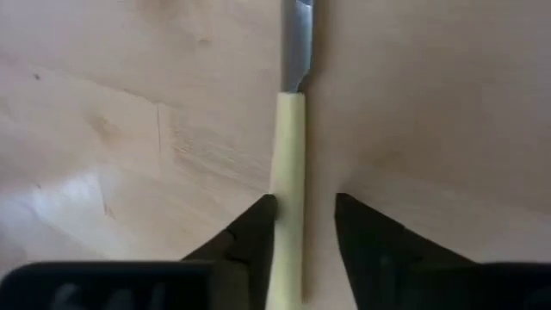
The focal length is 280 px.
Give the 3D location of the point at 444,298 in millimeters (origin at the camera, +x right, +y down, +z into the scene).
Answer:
(28, 24, 46)

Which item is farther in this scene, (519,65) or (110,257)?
(110,257)

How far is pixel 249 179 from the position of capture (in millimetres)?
113

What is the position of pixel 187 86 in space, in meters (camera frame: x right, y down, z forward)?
(-0.036, -0.028, 0.112)

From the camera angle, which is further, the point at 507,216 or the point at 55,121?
the point at 55,121

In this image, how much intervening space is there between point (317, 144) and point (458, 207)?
49 millimetres

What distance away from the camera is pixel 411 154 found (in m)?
0.09

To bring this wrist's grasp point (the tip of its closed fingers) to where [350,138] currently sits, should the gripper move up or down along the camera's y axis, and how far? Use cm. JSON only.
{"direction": "up", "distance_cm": 2.4}

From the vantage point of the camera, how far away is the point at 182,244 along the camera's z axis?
15.0 centimetres

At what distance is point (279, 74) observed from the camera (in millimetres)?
93

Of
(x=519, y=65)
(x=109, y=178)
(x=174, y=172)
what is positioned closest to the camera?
(x=519, y=65)

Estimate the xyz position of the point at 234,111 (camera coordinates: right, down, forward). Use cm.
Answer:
(-1.6, -1.7, 10.6)

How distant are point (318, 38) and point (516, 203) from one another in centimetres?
7.6

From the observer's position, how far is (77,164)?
0.17m

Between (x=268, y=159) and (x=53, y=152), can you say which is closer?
(x=268, y=159)

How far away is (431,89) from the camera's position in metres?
0.08

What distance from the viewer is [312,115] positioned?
0.303 ft

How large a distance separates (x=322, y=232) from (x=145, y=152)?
0.305ft

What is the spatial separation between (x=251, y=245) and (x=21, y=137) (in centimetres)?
20.5

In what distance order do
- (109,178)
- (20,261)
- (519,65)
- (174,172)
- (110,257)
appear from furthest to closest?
(20,261)
(110,257)
(109,178)
(174,172)
(519,65)

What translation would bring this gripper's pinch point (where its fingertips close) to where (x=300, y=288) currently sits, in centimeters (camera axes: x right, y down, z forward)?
(0.0, 3.8, 0.9)

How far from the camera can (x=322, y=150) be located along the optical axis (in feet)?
0.31

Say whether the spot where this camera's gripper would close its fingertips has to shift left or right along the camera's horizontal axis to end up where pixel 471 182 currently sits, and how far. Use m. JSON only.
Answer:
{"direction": "right", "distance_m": 0.048}

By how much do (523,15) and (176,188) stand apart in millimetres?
139

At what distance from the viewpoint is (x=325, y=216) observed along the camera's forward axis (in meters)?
0.10

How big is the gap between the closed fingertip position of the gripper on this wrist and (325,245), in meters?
0.02

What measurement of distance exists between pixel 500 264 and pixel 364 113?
57 millimetres
